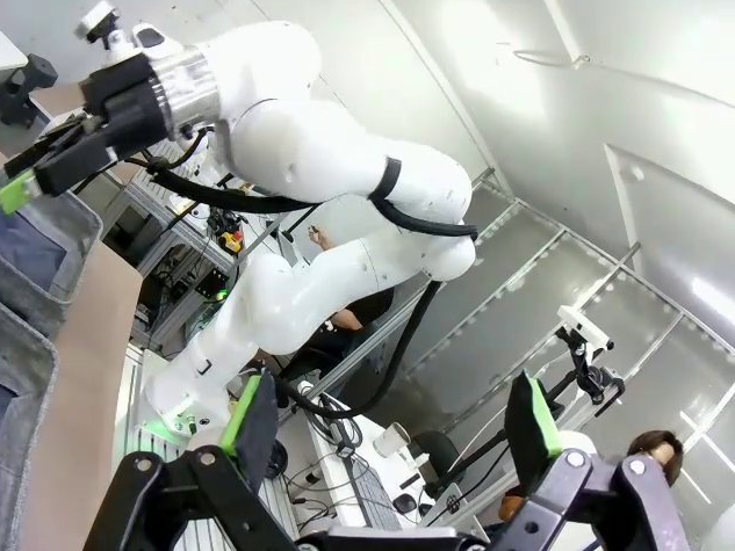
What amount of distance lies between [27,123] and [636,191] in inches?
161.55

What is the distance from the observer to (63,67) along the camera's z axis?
2.309 m

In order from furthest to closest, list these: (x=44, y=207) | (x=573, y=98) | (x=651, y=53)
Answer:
(x=573, y=98), (x=651, y=53), (x=44, y=207)

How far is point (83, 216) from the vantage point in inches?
25.18

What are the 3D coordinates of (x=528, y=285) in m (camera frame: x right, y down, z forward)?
(1.203, 0.075, 2.994)

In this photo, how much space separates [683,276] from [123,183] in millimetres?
2959

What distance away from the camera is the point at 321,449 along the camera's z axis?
1.003m

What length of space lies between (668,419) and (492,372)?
1237 millimetres

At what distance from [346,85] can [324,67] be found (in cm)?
23.2

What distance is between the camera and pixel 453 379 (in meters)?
2.907

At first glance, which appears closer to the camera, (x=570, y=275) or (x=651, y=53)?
(x=651, y=53)

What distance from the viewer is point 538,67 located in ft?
7.045

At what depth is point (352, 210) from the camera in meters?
3.411

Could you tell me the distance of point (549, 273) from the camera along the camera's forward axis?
293.3cm

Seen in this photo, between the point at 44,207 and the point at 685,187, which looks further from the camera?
the point at 685,187

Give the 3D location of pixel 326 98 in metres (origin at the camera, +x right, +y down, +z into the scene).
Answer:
(-0.324, -1.412, 3.146)

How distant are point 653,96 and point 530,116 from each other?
118.8cm

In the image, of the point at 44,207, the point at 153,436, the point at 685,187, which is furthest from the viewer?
the point at 685,187

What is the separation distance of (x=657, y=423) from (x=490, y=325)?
56.18 inches

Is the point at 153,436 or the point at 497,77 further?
the point at 497,77

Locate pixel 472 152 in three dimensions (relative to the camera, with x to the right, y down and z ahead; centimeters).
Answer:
(98.3, -116.3, 378.8)

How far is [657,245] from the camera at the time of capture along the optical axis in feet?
7.023

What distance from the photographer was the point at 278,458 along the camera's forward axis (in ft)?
3.187
